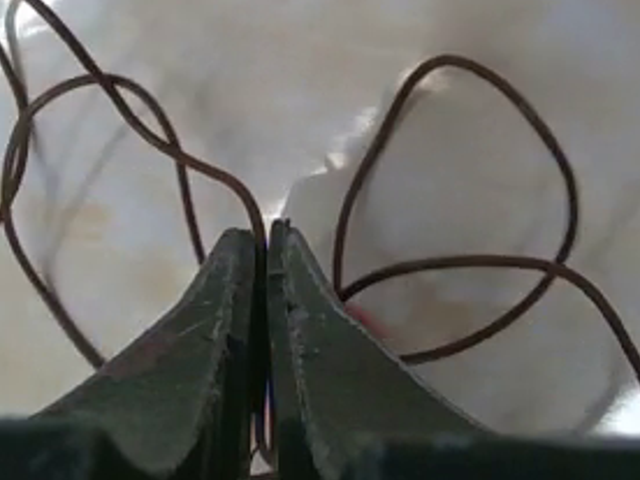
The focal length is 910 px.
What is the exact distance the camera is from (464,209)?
16.4 centimetres

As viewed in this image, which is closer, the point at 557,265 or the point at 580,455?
the point at 580,455

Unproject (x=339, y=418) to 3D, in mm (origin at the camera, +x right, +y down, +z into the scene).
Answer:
(2, 15, 78)

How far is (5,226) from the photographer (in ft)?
0.594

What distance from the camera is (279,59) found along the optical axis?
164 millimetres

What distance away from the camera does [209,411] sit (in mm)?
80

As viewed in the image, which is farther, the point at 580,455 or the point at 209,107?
the point at 209,107

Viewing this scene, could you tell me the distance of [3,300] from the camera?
0.185 m

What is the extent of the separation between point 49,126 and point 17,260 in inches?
1.12

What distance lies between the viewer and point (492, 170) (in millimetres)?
162

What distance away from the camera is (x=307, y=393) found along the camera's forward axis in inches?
3.32

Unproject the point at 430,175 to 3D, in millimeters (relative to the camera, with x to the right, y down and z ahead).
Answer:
(20, -12, 164)

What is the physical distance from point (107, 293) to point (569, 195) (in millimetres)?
89

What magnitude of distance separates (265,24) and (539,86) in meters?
0.050

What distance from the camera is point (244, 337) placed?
10.2 centimetres

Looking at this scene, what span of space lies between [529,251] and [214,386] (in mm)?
91

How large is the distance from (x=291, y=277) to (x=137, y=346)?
0.028 meters

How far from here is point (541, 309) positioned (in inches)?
6.51

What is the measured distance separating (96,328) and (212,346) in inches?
3.66

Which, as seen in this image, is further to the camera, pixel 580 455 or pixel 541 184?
pixel 541 184

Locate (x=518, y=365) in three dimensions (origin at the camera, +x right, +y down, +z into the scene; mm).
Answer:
(35, 22, 168)
